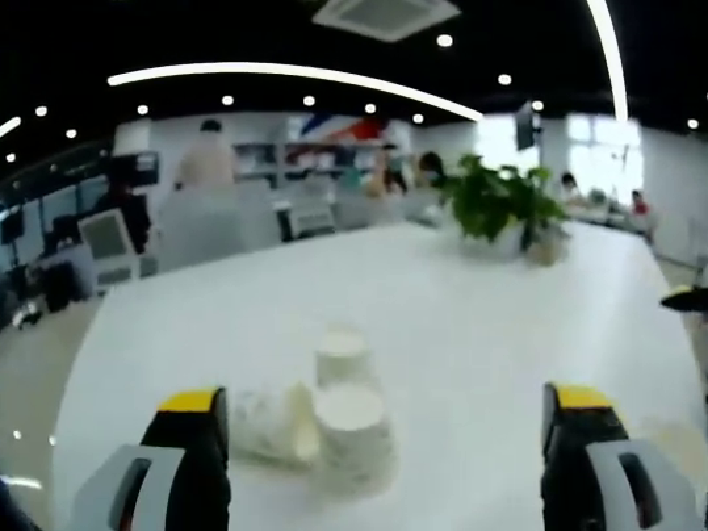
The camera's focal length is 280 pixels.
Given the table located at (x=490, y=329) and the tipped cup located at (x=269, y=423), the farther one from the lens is the table.
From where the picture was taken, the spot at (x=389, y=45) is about 301.2 cm away.
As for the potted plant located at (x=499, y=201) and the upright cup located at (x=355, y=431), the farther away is the potted plant.
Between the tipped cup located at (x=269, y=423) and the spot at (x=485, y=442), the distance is 19.3 cm.
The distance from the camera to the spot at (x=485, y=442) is 20.2 cm.
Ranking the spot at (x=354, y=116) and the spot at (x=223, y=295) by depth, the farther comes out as the spot at (x=354, y=116).
